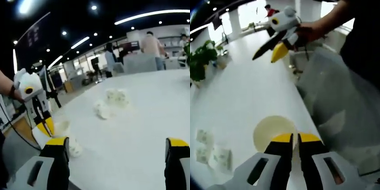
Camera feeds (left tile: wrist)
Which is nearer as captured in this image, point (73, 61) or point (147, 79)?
point (147, 79)

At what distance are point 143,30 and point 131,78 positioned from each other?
15.544 feet

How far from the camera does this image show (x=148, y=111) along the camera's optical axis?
0.322m

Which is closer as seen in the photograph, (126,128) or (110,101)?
(126,128)

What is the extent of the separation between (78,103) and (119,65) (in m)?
1.872

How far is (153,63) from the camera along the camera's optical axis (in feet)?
3.011

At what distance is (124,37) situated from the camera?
4551mm

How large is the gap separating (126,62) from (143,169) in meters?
1.236

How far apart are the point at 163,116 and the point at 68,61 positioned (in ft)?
20.245

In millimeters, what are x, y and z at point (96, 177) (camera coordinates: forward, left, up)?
(160, 10, -193)

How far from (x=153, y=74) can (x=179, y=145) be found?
0.934 m

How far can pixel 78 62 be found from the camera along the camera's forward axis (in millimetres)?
5742

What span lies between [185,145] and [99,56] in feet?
18.711

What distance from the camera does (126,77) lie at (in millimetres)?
1066

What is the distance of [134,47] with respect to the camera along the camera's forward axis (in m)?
2.645

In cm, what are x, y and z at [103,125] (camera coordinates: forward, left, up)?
(35.9, -3.1, -11.9)

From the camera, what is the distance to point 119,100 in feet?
1.395

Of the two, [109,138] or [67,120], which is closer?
[109,138]

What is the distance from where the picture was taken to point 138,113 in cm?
34.1

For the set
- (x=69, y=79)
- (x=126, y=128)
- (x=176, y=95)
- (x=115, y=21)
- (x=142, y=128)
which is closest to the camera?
(x=142, y=128)

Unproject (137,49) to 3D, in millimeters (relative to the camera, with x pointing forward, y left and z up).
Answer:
(2671, -1349, 1552)

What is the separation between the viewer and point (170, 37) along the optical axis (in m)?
2.838

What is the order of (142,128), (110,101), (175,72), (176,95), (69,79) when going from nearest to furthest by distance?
(142,128) → (176,95) → (110,101) → (175,72) → (69,79)
